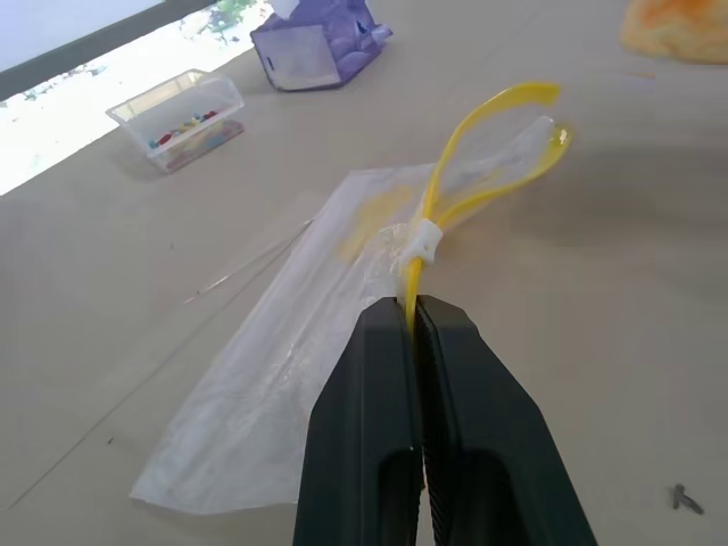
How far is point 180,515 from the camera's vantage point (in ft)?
0.509

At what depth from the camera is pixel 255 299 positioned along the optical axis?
0.230 meters

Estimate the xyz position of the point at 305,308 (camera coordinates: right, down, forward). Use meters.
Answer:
(-0.029, 0.016, 0.215)

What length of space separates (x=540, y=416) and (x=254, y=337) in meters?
0.166

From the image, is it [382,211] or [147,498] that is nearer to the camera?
[147,498]

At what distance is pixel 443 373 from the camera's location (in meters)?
0.069

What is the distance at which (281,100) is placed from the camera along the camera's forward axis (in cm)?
42.6

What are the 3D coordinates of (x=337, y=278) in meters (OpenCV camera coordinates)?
(-0.014, 0.001, 0.224)

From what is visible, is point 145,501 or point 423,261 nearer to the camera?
point 423,261

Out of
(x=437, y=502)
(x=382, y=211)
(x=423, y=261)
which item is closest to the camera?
(x=437, y=502)

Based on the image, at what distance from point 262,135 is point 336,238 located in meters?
0.178

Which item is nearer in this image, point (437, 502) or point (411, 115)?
point (437, 502)

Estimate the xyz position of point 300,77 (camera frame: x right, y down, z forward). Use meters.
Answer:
(-0.061, -0.186, 0.419)

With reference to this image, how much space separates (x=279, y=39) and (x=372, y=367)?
40.8 centimetres

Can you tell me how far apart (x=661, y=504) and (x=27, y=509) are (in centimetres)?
22.3

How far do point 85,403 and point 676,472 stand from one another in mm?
235

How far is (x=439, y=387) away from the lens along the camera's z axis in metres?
0.067

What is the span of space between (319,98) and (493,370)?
0.383 meters

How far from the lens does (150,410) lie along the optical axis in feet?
0.637

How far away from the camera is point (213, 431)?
0.177 m

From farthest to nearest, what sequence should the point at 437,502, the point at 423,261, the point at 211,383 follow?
the point at 211,383 > the point at 423,261 > the point at 437,502

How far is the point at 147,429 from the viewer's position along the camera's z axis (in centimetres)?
18.7

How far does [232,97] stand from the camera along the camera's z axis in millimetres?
393
